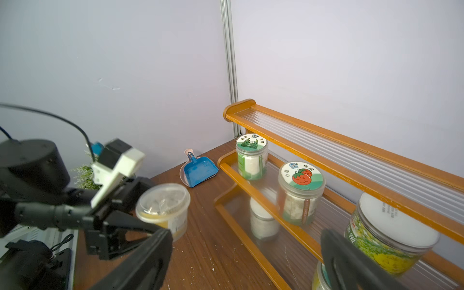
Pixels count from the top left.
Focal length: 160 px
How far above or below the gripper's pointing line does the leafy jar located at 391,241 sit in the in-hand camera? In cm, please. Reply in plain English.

Just 10.2 cm down.

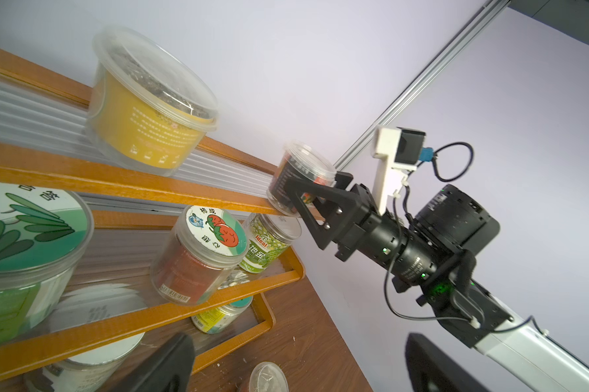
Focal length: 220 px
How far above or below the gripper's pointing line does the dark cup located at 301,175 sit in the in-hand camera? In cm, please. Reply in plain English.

Just 0.9 cm up.

